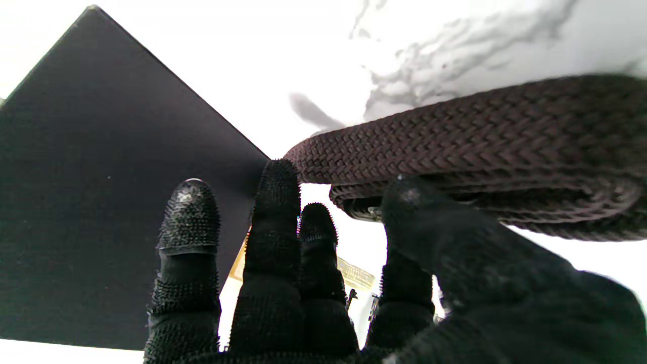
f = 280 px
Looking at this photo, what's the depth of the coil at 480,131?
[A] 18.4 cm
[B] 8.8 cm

B

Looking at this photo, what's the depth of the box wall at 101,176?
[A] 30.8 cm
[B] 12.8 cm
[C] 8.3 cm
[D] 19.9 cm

B

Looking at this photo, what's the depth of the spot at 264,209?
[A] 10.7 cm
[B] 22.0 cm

A

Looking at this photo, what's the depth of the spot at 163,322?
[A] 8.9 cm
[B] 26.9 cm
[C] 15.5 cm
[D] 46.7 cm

A

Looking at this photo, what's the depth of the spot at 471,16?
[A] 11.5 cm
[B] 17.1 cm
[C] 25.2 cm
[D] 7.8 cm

D

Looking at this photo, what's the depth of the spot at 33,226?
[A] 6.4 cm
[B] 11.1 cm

B

